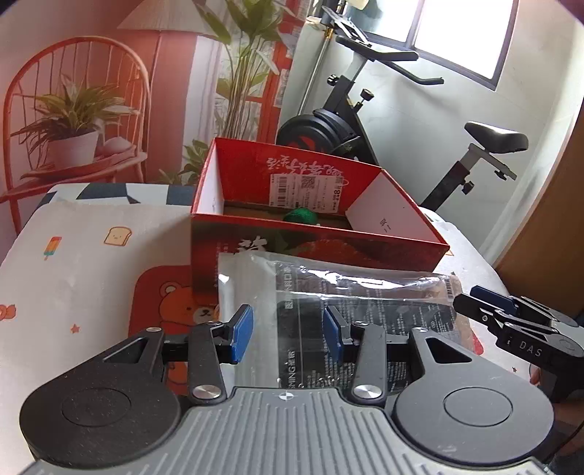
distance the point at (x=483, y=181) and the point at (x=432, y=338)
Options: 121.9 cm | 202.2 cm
121.9 cm
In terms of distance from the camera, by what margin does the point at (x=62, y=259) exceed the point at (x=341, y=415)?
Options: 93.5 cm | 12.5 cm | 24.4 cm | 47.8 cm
24.4 cm
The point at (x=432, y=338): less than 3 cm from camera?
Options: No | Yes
No
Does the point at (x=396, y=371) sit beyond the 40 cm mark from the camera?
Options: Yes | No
No
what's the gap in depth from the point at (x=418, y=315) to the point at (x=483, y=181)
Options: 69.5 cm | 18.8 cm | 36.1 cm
69.5 cm
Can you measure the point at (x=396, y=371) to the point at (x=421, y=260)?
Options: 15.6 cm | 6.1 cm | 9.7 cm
15.6 cm
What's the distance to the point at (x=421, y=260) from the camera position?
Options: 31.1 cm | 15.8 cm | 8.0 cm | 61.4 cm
31.1 cm
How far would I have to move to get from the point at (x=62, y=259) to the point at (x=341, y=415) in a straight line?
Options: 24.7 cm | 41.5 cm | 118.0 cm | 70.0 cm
41.5 cm
